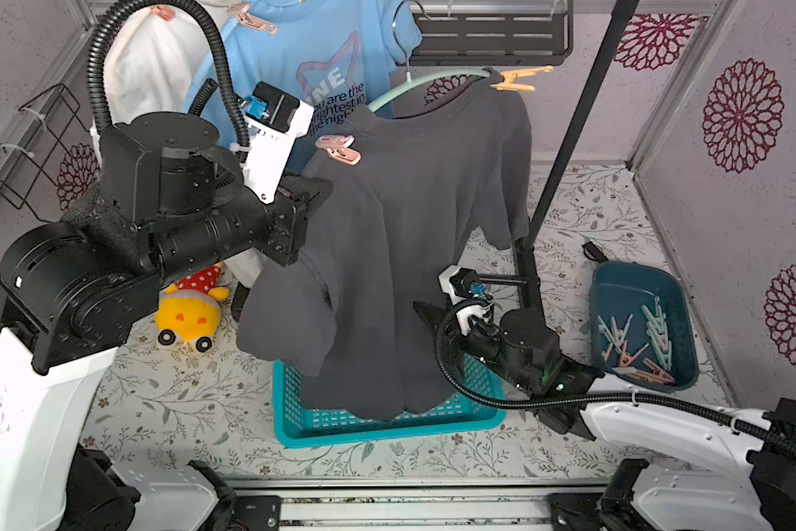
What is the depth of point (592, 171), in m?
1.233
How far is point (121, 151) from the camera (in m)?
0.308
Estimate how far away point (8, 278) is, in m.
0.312
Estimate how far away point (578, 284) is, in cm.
102.9
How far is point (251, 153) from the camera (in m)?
0.408
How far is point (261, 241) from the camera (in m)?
0.436
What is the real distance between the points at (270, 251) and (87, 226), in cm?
14.5
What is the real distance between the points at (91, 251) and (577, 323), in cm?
86.6
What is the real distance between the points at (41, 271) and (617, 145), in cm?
124.7
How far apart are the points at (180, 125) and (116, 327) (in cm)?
14.1
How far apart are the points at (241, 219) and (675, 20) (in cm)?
99.6
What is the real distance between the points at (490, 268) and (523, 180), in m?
0.331
